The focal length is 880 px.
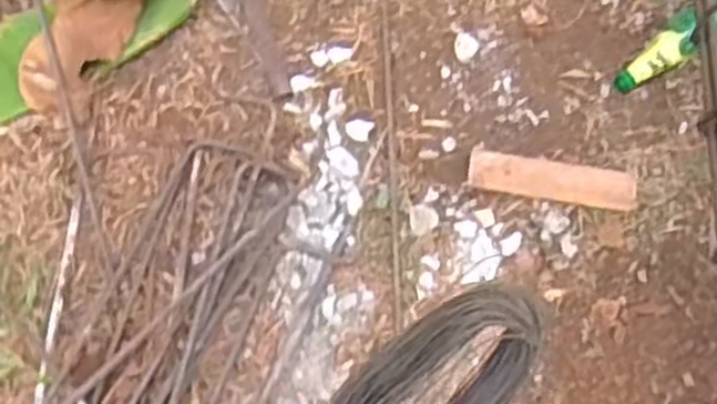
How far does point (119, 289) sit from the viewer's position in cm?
117.8

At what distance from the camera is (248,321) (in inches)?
45.49

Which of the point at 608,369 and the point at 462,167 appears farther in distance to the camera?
the point at 462,167

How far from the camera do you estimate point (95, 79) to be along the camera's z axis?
48.62 inches

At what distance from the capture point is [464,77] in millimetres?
1286

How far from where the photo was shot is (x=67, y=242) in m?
1.192

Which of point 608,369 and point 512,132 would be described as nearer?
point 608,369

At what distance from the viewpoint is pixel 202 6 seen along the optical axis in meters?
1.273

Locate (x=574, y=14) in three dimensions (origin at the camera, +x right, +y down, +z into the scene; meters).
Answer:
(0.321, -0.278, 1.300)

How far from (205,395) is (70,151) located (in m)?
0.392

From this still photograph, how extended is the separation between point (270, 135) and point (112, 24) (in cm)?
27.0

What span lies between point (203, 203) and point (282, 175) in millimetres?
114

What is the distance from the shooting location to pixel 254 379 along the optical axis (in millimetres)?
1138

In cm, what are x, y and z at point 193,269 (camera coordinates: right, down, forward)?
(-22.0, 8.9, 118.5)

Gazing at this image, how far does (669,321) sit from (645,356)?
0.196 ft

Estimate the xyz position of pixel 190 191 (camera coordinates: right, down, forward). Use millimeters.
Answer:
(-233, -15, 1222)

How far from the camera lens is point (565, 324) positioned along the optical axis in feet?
3.810

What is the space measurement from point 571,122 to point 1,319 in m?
0.821

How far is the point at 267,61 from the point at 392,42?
187 millimetres

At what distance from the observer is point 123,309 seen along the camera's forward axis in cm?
116.9
